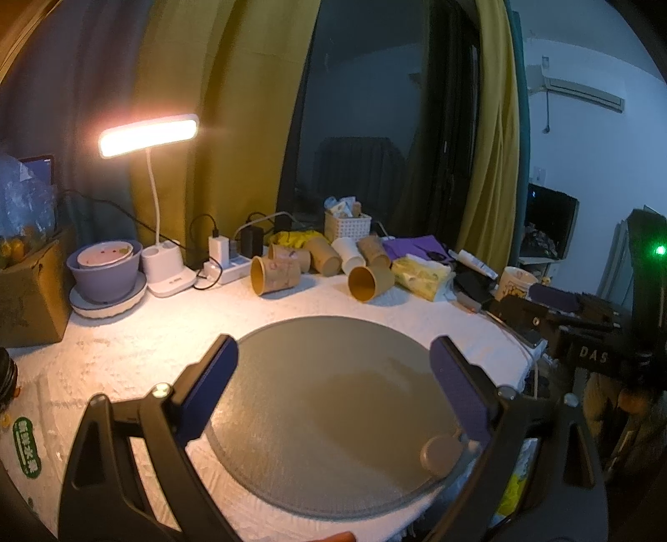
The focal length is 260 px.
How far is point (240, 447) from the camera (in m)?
0.189
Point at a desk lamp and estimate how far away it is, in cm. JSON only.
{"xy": [167, 277], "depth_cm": 43.7}
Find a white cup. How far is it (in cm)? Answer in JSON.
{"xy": [344, 245], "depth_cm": 60.0}
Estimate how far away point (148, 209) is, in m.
0.394
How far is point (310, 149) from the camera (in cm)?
67.2
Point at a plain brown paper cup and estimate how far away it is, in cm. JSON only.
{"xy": [327, 262], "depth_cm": 55.4}
